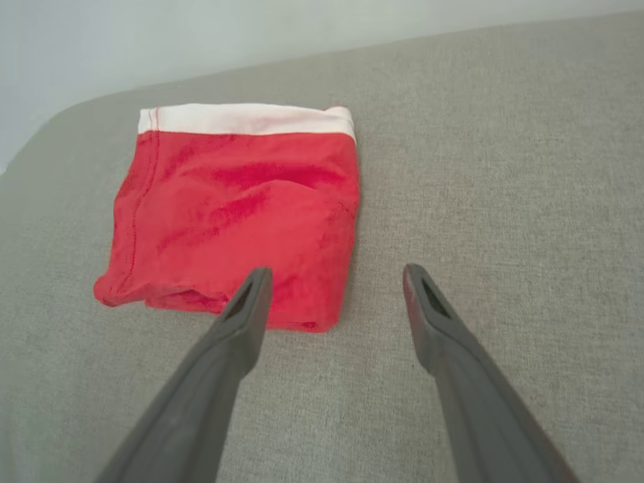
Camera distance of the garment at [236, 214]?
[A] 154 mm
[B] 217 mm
B

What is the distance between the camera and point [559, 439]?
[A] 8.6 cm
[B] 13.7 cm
B

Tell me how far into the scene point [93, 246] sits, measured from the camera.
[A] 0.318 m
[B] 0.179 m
A

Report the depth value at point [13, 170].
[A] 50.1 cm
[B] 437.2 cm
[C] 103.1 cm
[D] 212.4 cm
A

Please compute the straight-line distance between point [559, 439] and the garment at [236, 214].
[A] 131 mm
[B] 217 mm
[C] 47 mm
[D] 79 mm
B

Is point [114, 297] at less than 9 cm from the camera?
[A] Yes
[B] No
B

